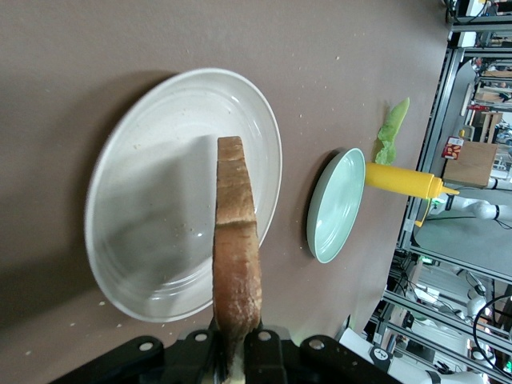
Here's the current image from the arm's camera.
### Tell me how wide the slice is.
17 mm.

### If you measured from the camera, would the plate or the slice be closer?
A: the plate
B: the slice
B

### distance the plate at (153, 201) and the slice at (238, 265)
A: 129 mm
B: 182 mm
A

